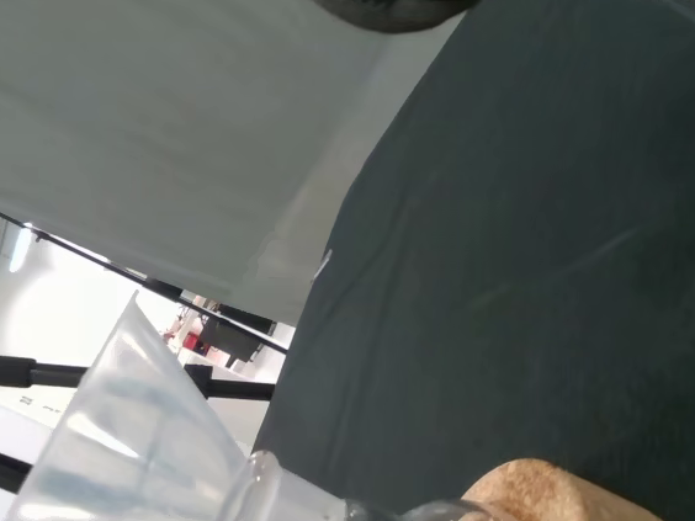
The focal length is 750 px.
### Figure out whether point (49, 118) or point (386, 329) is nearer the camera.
Looking at point (386, 329) and point (49, 118), the camera sits closer to point (386, 329).

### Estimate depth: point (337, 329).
Point (337, 329) appears at a camera distance of 61.1 centimetres.

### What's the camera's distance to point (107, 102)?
The range from the camera to point (107, 102) is 182.6 centimetres.

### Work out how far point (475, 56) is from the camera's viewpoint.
Point (475, 56) appears at a camera distance of 63.6 centimetres.

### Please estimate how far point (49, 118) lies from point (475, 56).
Straight-line distance, point (49, 118) to point (475, 56): 149.8 centimetres.

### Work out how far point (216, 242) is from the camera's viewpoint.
The distance from the camera to point (216, 242) is 208.7 centimetres.

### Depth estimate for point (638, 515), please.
The depth at point (638, 515) is 16.8 centimetres.

